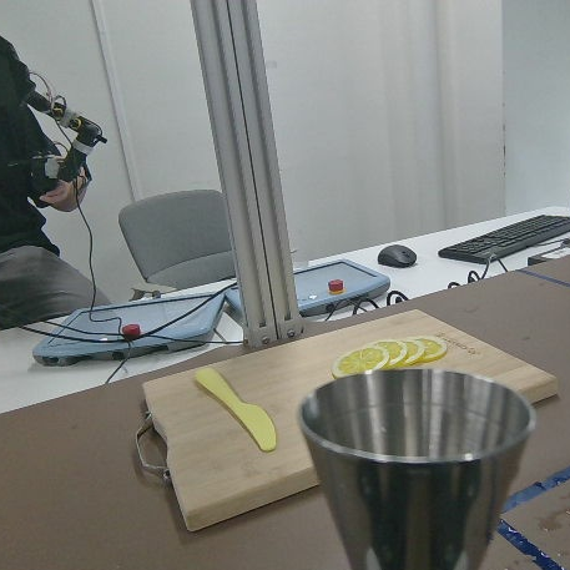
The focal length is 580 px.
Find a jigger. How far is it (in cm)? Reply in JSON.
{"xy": [414, 449], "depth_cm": 14.7}
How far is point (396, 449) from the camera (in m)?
0.15
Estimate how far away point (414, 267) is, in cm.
133.1
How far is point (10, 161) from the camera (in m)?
1.40
